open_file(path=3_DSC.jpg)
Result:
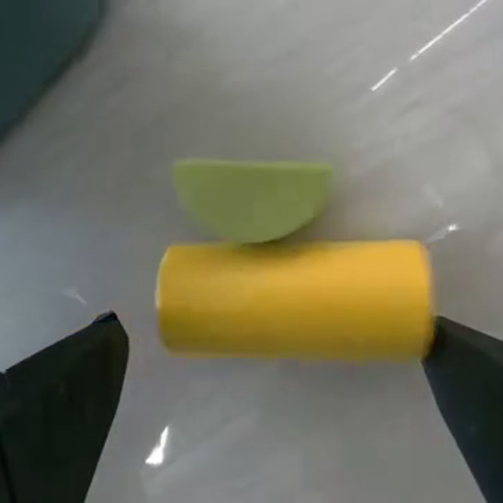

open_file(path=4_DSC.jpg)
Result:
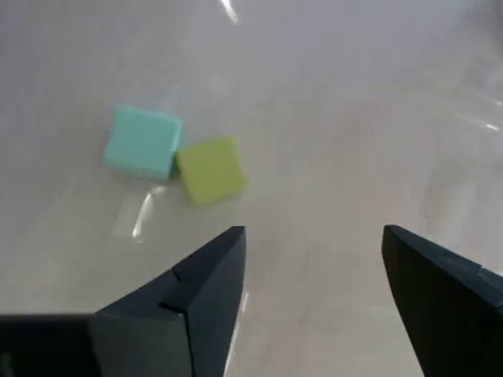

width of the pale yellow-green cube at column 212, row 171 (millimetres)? Somewhere near 32 mm.
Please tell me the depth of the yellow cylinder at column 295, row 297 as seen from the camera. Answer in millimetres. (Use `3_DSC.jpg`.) 106 mm, roughly.
